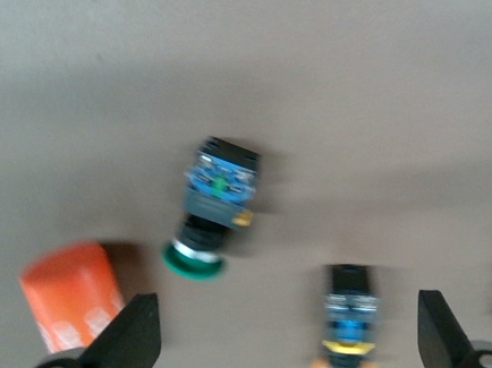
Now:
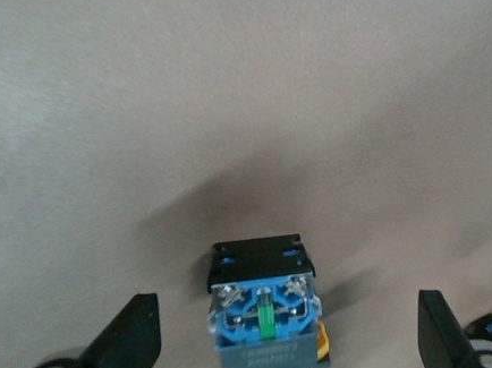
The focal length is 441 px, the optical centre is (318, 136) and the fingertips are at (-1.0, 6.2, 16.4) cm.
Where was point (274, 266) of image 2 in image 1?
[237, 161]
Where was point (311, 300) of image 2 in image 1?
[249, 188]
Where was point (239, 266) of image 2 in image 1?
[218, 151]
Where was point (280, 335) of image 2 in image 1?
[224, 198]
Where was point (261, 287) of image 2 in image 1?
[225, 166]
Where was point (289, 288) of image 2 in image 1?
[240, 175]
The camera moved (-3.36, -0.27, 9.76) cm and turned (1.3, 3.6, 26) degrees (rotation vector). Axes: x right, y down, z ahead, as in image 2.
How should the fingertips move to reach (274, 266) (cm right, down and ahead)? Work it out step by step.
Same point in image 1: (237, 161)
Lens distortion: small
Corrected for the turn = (237, 161) rotated by (-1.3, -3.6, -26) degrees = (231, 211)
Parallax in y = 211 - 266 = -55 px
Pixels from centre = 211 - 136 = 75 px
Depth = (focal length × move down - pixels from centre × move ahead) / parallax = (441 × (-0.27) - 75 × 9.76) / (-55) = (-119.07 - 732) / (-55) = -851.07 / (-55) = 15.5 cm
Right of the camera = (x - centre x) × depth / focal length = (274 - 318) × 15.5 / 441 = -1.5 cm
Down from the camera = (y - centre y) × depth / focal length = (266 - 136) × 15.5 / 441 = 4.6 cm
Offset = (right, down, depth) - fingertips = (-1.5, 4.6, 15.5) - (-1.0, 6.2, 16.4) = (-0.5, -1.6, -0.9) cm
Would closing now pinch that exact spot? maybe
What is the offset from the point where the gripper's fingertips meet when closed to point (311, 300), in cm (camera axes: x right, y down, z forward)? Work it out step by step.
Same point in image 1: (249, 188)
Lens distortion: small
Corrected for the turn = (249, 188) rotated by (-1.3, -3.6, -26) degrees = (254, 230)
Parallax in y = 230 - 300 = -70 px
Pixels from centre = 230 - 136 = 94 px
Depth = (focal length × move down - pixels from centre × move ahead) / parallax = (441 × (-0.27) - 94 × 9.76) / (-70) = (-119.07 - 917.44) / (-70) = -1036.51 / (-70) = 14.8 cm
Right of the camera = (x - centre x) × depth / focal length = (311 - 318) × 14.8 / 441 = -0.2 cm
Down from the camera = (y - centre y) × depth / focal length = (300 - 136) × 14.8 / 441 = 5.5 cm
Offset = (right, down, depth) - fingertips = (-0.2, 5.5, 14.8) - (-1.0, 6.2, 16.4) = (0.8, -0.7, -1.6) cm
Would closing now pinch that exact spot? yes
